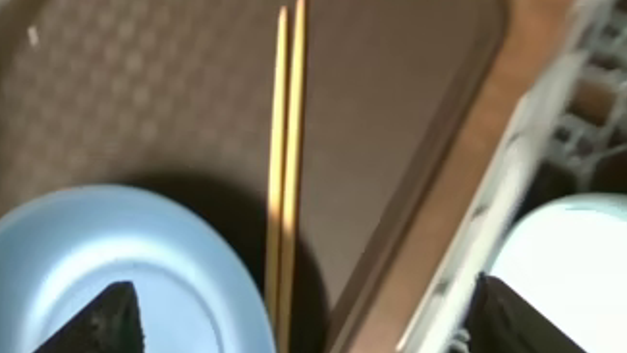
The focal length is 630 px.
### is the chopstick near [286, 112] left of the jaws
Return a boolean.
true

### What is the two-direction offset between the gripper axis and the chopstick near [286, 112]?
left by 1.8cm and down by 9.5cm

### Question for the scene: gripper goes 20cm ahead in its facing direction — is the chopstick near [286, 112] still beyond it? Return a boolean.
true

